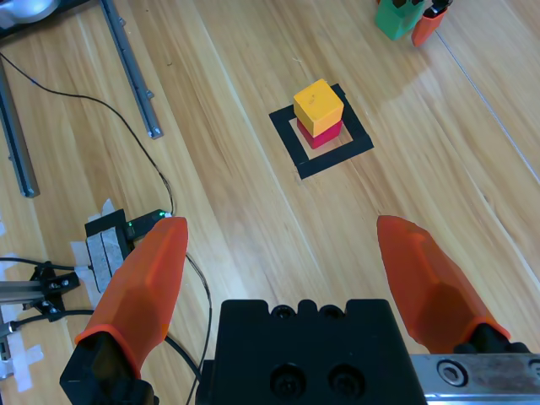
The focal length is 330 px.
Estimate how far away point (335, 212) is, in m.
0.409
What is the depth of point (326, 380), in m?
0.065
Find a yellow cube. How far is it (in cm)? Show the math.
Location: (317, 105)
Endpoints: (305, 89), (331, 125)
Apparent size = sqrt((331 - 305)^2 + (125 - 89)^2) = 44 px
True size ≈ 5.0 cm
Distance = focal length * true size / apparent size = 330 * 5.0 / 44 = 37.5 cm
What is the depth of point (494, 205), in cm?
39.3
